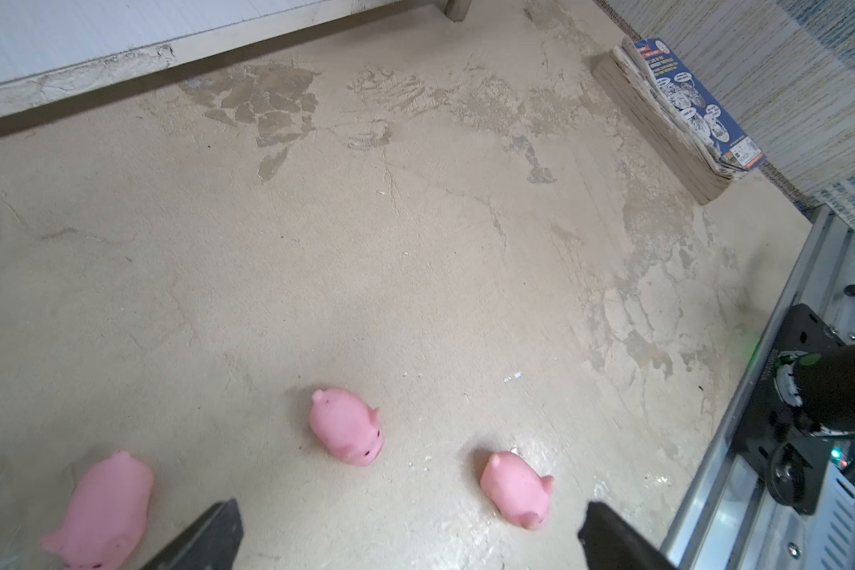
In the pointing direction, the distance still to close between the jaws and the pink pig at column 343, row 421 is 3 inches.
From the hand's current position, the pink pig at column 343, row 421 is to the left.
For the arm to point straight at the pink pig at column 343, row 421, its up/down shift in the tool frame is 3 inches down.
